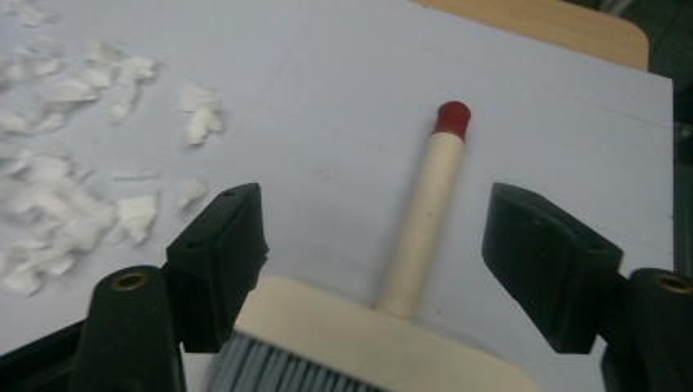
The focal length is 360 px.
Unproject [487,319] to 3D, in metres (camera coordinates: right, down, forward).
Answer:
(0.078, 0.068, 0.194)

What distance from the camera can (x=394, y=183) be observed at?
226 millimetres

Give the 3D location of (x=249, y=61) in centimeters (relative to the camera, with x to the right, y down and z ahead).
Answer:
(-7.1, -9.9, 26.0)

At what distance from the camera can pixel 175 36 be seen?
10.45 inches

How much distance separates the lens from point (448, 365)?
0.162 meters

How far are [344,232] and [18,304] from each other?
0.563 feet

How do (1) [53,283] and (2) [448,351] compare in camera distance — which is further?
(1) [53,283]

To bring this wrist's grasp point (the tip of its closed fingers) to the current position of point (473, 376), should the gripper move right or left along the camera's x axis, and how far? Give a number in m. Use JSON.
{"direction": "right", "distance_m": 0.049}

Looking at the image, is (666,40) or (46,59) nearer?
(46,59)

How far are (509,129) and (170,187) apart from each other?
0.228 metres

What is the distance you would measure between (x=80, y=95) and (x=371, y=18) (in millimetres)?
220

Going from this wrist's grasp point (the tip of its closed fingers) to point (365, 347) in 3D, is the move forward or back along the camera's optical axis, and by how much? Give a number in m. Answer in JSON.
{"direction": "forward", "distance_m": 0.050}

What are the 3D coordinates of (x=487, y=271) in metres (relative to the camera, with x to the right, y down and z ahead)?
(0.082, 0.044, 0.206)

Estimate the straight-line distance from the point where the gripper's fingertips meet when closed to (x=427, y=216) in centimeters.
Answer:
10.2

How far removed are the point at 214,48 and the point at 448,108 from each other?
0.577 ft

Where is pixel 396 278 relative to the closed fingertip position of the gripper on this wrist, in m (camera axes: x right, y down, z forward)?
(0.018, 0.038, 0.079)

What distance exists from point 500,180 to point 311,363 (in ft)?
0.531

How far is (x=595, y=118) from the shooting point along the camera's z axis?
260mm

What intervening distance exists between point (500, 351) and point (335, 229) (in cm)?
11.1

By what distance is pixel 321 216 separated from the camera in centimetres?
21.3

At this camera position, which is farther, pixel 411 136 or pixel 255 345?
pixel 411 136

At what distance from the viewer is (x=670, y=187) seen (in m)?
0.239

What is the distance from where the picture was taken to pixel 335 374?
161 millimetres

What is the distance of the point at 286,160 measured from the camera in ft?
0.744

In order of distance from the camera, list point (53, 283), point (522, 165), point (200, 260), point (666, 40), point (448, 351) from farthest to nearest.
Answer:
point (666, 40)
point (522, 165)
point (53, 283)
point (448, 351)
point (200, 260)

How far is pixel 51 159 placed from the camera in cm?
21.6

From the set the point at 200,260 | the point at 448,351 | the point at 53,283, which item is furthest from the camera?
the point at 53,283
